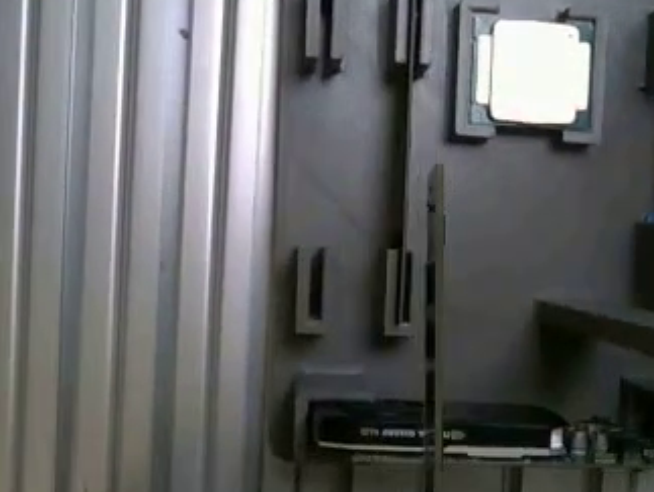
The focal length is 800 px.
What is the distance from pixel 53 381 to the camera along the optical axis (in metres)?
0.341

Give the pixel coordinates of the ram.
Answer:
(432, 335)

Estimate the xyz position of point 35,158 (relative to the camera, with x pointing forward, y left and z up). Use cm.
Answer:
(34.2, 12.2, 3.6)

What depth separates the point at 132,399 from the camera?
13.57 inches

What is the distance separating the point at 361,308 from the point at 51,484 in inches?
6.02

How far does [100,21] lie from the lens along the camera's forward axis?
0.346 metres

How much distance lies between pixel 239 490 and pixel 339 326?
8.5 centimetres

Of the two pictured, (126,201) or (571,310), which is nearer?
(571,310)

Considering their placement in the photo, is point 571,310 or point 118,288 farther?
point 118,288

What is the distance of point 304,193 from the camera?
0.346 meters

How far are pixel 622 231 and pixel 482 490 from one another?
0.134 m

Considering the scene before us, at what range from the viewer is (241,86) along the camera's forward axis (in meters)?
0.350

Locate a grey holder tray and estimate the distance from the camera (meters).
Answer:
(333, 152), 0.346 meters

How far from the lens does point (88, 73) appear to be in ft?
1.141

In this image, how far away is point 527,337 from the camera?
0.350m

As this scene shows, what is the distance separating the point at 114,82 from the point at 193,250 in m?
0.078

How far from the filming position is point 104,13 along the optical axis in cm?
34.6

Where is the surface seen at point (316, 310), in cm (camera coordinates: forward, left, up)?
(33.4, 0.4, -2.7)

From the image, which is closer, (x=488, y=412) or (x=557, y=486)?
(x=488, y=412)
